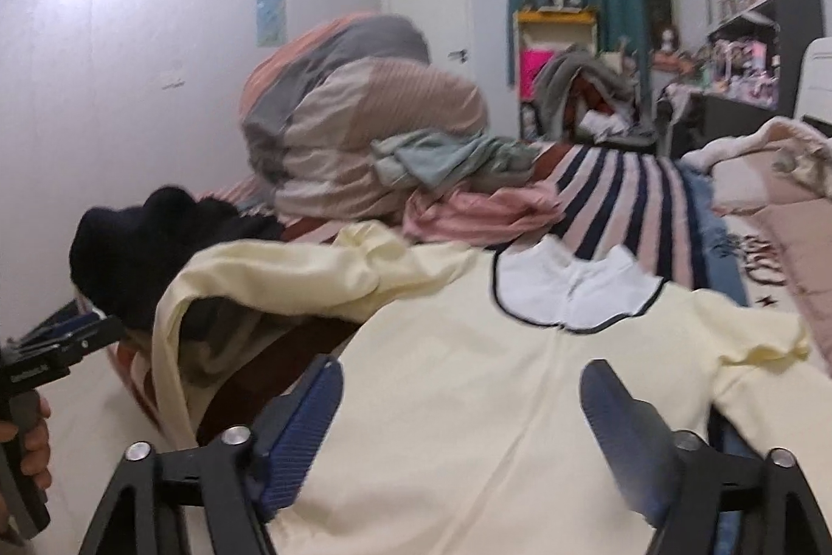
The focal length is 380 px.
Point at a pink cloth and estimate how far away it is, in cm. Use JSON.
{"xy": [472, 218], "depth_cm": 63.6}
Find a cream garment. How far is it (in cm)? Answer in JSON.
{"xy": [458, 507], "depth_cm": 22.3}
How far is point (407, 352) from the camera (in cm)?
35.7
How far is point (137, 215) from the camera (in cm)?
26.0
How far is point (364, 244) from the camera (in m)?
0.430
